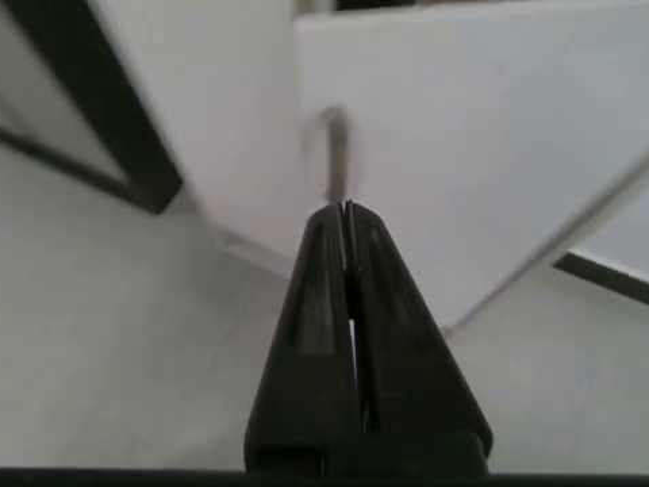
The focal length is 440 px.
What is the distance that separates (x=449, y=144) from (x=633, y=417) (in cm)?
86.2

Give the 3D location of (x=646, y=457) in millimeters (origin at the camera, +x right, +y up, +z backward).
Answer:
(650, -433, -902)

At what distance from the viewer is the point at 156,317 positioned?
3.479ft

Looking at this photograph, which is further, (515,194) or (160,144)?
(160,144)

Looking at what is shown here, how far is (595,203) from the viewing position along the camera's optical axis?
43.6cm

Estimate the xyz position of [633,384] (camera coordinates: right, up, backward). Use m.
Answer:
(0.661, -0.303, -0.955)

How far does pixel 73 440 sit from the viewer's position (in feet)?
3.169

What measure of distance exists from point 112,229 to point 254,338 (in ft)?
1.589

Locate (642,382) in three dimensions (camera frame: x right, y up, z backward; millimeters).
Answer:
(680, -297, -955)

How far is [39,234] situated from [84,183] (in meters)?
0.178

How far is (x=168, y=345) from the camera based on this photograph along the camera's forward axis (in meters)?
1.036

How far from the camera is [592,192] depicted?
42.4cm

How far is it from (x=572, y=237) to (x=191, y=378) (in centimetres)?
84.1

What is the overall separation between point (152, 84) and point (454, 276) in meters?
0.509

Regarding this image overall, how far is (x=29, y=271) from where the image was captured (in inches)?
44.01

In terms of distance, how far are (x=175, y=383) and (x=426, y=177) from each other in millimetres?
797

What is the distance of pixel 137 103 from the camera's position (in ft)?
2.929

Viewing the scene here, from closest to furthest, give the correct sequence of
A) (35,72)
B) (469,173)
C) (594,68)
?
1. (594,68)
2. (469,173)
3. (35,72)

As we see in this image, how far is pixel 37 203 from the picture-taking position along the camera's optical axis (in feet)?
3.895

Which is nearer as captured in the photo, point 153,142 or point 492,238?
point 492,238

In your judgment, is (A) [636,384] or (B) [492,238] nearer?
(B) [492,238]

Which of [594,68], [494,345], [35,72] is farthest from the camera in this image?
[494,345]

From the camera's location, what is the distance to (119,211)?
45.76 inches
